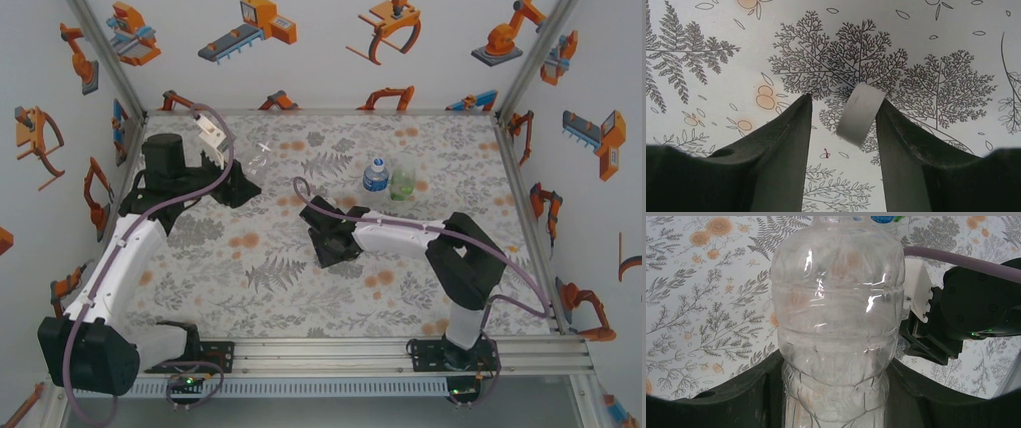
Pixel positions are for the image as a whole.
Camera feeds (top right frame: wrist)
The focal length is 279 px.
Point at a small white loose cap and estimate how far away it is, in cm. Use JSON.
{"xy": [859, 113], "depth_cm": 13.8}
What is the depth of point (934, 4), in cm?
12.7
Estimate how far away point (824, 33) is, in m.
0.137
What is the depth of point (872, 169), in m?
0.182
